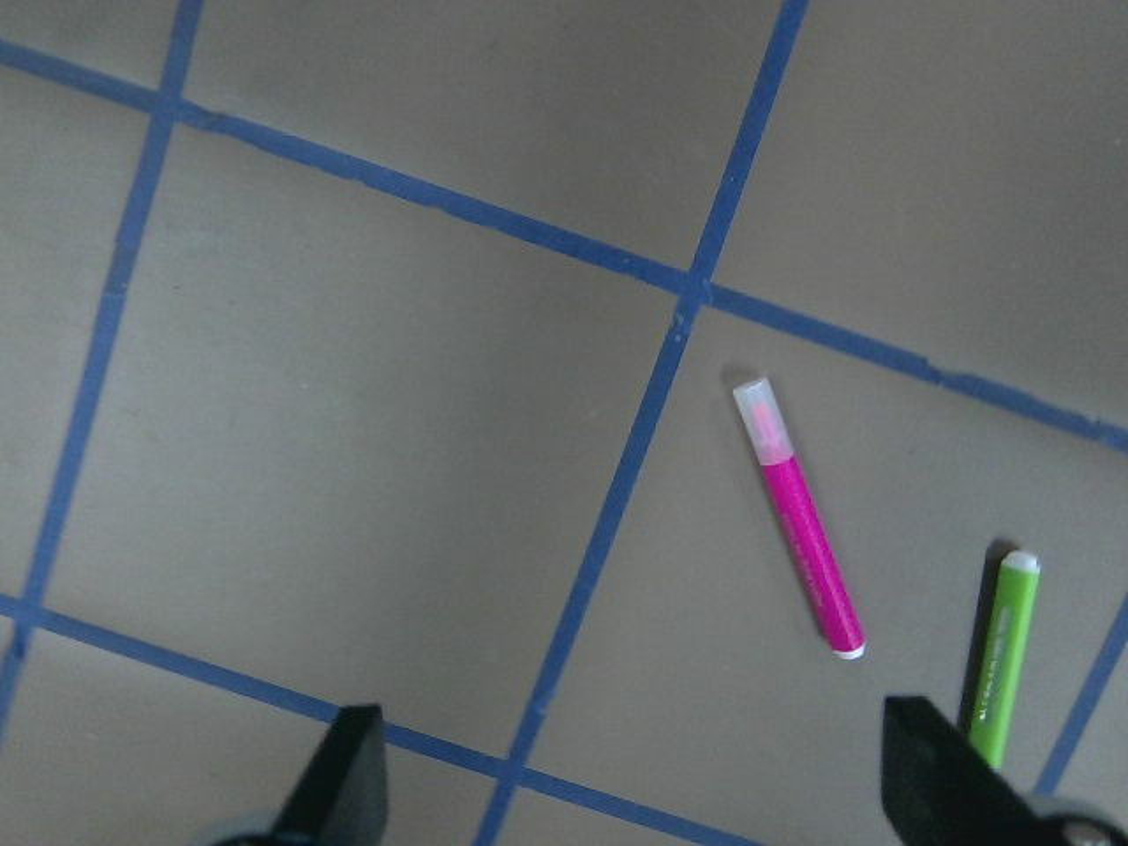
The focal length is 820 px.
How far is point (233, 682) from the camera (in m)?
0.381
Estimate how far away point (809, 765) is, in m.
0.382
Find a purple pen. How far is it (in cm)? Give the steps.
Position in the image: (758, 404)
Endpoints: (748, 382), (852, 658)
Span in pixels = sqrt((852 - 748)^2 + (658 - 382)^2) = 295 px
Physical span: about 13.3 cm
Distance = focal length * physical span / span in pixels = 820 * 13.3 / 295 = 37.0 cm
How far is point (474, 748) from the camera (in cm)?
38.4
